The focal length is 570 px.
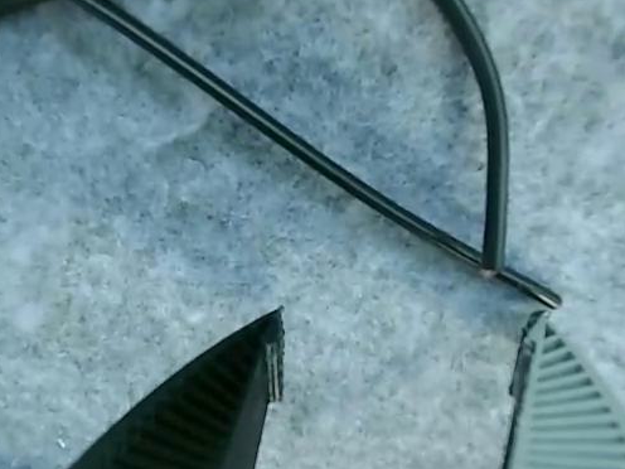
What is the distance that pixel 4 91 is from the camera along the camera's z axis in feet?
0.472

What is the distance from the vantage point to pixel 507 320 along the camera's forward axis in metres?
0.149

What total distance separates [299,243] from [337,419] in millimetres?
51

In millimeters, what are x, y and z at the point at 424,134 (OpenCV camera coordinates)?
(27, -24, 139)

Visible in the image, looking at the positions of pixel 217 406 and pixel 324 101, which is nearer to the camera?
pixel 217 406

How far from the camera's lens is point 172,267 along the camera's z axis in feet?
0.497

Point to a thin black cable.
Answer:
(291, 143)

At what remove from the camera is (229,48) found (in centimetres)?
13.7

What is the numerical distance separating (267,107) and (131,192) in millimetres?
42

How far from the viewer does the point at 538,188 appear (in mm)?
141

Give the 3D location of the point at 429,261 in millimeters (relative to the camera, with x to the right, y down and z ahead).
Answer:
(30, 7, 147)

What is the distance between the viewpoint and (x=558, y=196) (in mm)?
141

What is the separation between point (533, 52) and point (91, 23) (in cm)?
10.5

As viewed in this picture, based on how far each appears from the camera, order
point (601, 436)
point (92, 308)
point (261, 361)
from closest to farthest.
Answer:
point (601, 436) < point (261, 361) < point (92, 308)

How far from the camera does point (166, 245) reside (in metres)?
0.150

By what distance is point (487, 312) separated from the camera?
0.149 metres

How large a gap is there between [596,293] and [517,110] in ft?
0.168

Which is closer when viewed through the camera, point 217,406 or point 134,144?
point 217,406
